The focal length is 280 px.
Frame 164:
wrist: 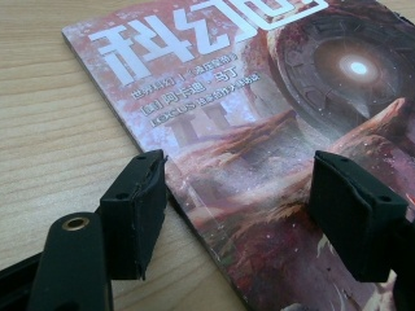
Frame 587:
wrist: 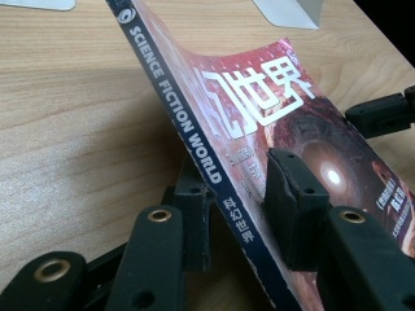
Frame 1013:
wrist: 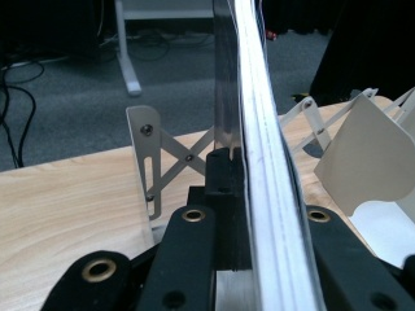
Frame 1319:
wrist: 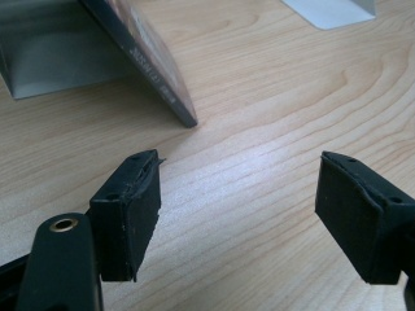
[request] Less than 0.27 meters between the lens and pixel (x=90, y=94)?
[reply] Yep
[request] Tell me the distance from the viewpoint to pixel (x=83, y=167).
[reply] 0.142 meters
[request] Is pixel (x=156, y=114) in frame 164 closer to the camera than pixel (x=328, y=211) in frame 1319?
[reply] Nope
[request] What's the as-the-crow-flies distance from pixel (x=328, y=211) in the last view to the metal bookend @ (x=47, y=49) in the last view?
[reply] 0.198 meters
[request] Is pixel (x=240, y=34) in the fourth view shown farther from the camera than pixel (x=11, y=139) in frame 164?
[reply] Yep
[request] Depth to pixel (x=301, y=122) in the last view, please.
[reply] 0.185 meters
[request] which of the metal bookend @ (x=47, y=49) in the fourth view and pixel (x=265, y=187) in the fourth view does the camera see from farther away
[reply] The metal bookend @ (x=47, y=49) in the fourth view
